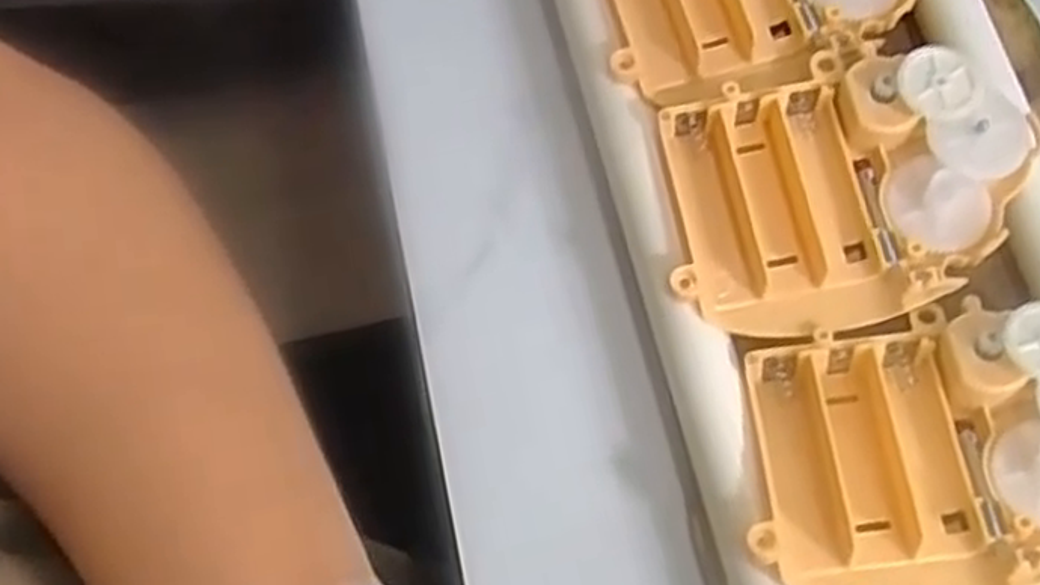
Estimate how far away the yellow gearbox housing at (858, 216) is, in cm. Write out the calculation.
Opposite edges: (683, 239), (1039, 142)
Physical size ~ 10.0 cm
Size in the image = sqrt((1039 - 683)**2 + (239 - 142)**2) = 369 px
Focal length ~ 1120 px
Depth = focal length * physical size / size in the image = 1120 * 10.0 / 369 = 30.4 cm
